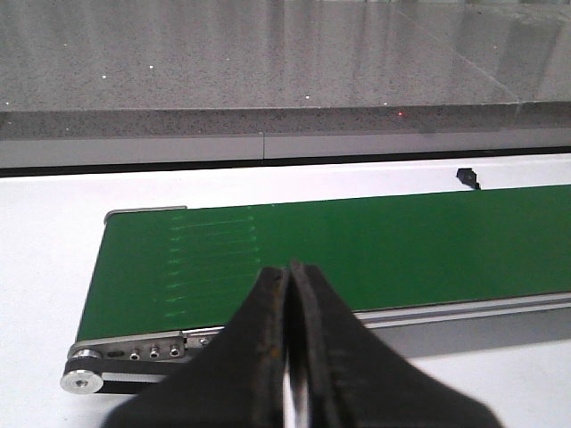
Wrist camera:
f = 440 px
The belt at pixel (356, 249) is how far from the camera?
Its depth is about 0.412m.

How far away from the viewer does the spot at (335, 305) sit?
It's about 0.093m away.

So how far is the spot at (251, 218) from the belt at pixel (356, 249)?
That's roughly 0.109m.

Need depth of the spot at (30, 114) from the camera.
Close to 0.555m.

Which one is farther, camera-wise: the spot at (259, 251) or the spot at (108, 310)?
That would be the spot at (259, 251).

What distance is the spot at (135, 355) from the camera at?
The depth is 0.325m.

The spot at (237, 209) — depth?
Around 0.455m.

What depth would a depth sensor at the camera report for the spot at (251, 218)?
Close to 0.442m.

